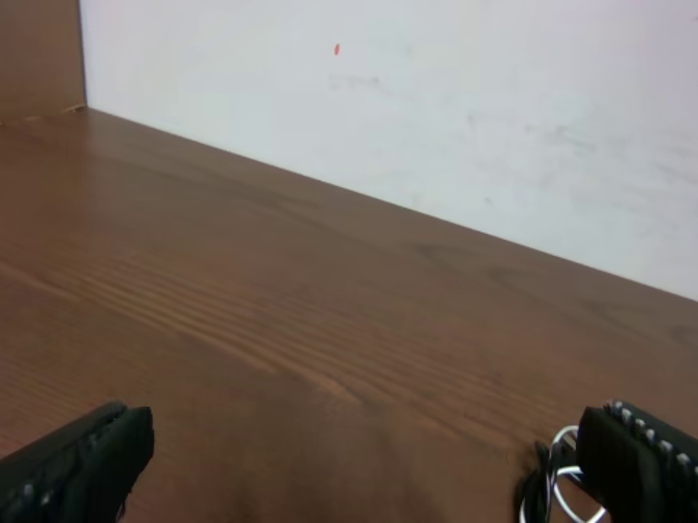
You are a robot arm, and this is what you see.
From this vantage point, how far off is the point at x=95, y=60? Around 65.1 centimetres.
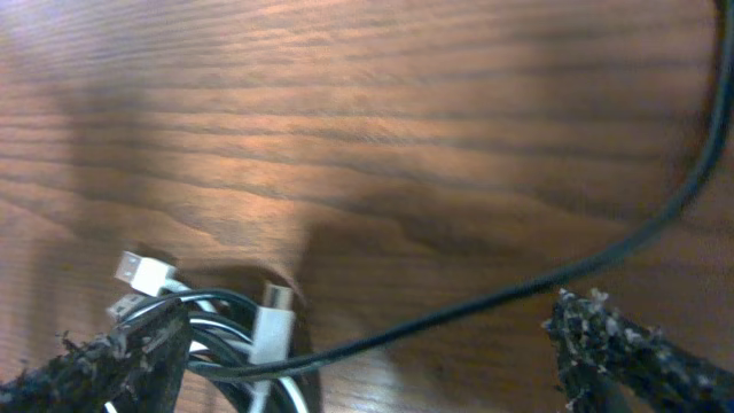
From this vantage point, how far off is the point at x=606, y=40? Around 11.7 centimetres.
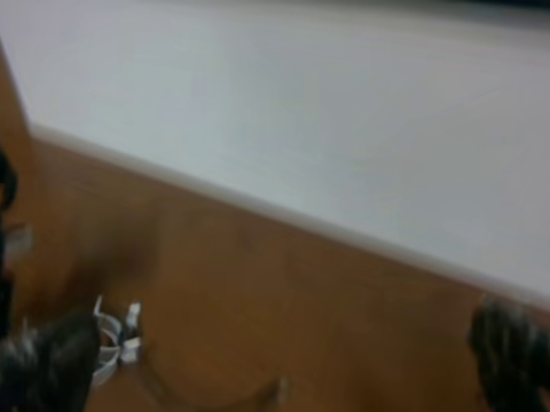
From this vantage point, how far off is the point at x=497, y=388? Around 8.4 centimetres.
